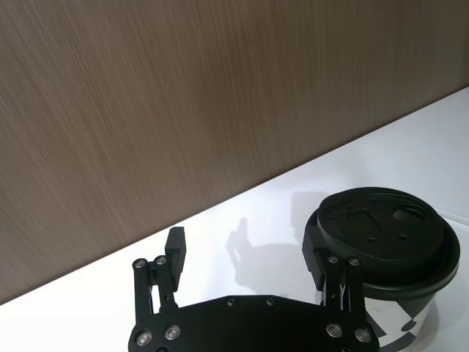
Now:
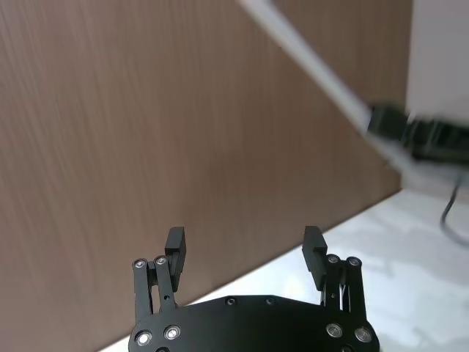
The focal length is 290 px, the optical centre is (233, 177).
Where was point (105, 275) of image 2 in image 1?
[118, 168]
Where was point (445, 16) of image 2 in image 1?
out of view
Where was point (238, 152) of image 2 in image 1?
[264, 16]
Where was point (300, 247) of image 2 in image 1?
[346, 144]
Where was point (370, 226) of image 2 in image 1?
[440, 118]
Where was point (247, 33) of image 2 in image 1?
out of view
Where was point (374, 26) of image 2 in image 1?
out of view
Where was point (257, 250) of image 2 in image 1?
[294, 146]
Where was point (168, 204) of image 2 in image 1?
[179, 85]
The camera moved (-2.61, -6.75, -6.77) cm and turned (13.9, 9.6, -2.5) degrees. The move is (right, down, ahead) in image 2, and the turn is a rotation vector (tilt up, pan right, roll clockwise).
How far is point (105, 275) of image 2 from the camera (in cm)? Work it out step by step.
Same point in image 1: (118, 168)
Lens distortion: small
Corrected for the turn = (118, 168) rotated by (-13.9, -9.6, 2.5) degrees = (53, 235)
Disparity in x = 53 − 105 = -52 px
Pixels from centre = 53 − 233 = -180 px
Depth = (focal length × move right − pixels from centre × move ahead) ÷ disparity = (290 × (-2.61) − (-180) × (-6.77)) ÷ (-52) = (-756.9 − 1218.6) ÷ (-52) = -1975.5 ÷ (-52) = 38.0 cm
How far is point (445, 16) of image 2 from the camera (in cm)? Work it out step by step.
Same point in image 1: out of view, so can't triangulate
Estimated depth ≈ 61.3 cm
